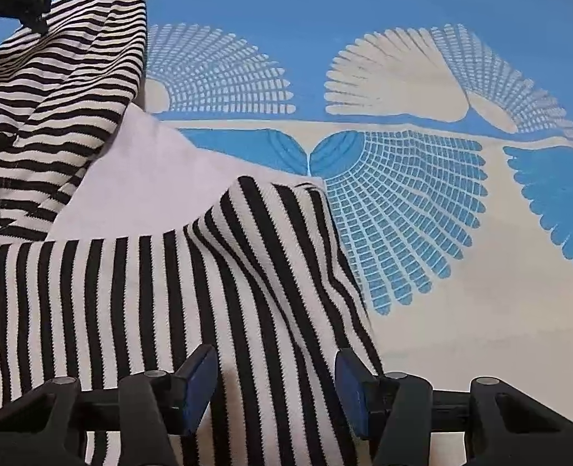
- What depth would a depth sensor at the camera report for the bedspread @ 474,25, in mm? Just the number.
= 417
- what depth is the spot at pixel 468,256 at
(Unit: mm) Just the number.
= 254
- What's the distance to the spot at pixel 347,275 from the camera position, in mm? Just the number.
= 222
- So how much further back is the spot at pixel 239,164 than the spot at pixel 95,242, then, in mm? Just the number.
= 43
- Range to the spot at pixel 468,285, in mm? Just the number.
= 243
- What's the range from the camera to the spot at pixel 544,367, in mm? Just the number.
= 213
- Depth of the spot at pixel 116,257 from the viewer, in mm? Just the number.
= 234
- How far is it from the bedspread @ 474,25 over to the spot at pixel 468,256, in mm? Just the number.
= 330
